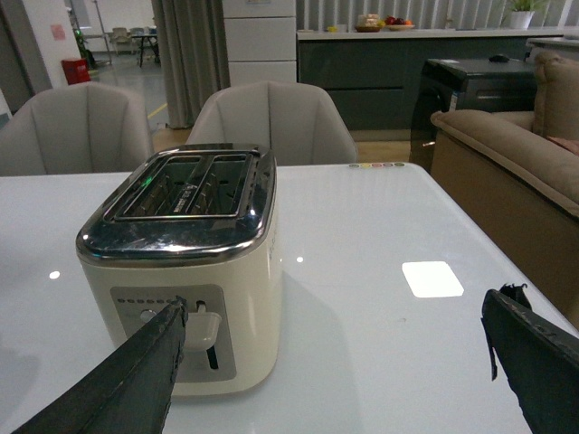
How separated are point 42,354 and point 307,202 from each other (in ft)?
1.578

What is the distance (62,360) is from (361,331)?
1.126 feet

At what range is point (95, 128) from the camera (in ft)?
3.263

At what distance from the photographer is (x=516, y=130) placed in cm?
127.4

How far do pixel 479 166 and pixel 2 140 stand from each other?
153.6cm

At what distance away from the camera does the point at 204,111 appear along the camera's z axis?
0.982 m

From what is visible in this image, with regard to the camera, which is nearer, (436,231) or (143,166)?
(143,166)

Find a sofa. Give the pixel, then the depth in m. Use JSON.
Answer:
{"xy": [507, 164], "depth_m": 1.193}

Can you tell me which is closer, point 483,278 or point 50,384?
point 50,384

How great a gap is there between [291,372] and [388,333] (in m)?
0.127

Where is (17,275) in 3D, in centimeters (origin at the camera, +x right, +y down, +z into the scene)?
(-40.6, 8.0, 53.0)

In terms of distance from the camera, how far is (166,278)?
0.250 meters

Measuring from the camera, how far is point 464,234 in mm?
609

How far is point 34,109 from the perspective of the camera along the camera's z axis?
987mm

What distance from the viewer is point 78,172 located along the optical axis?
102.2 centimetres

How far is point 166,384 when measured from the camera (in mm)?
87

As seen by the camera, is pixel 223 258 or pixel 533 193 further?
pixel 533 193

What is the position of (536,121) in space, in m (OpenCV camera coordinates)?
(1.030, -0.419, 1.498)
